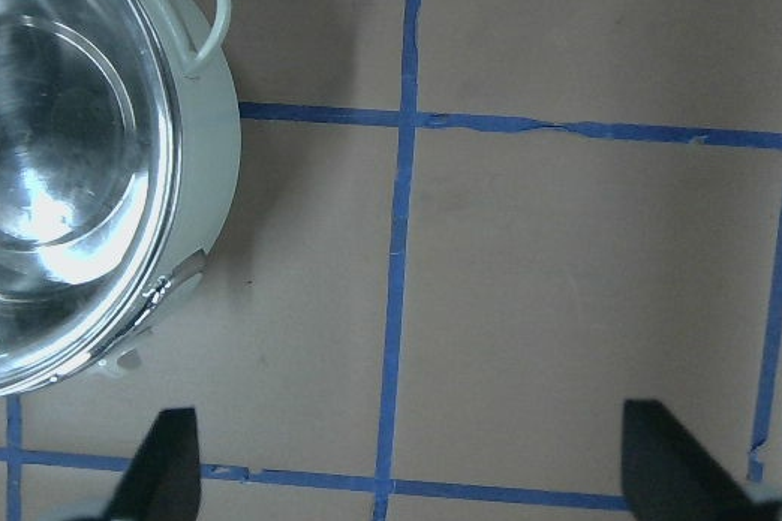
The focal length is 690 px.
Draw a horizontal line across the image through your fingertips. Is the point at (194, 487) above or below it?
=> Below.
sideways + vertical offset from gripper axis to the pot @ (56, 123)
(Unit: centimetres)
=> Left 18 centimetres, up 6 centimetres.
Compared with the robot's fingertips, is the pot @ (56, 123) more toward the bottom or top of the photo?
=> Top.
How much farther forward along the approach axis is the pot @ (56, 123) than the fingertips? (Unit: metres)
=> 0.24 metres.
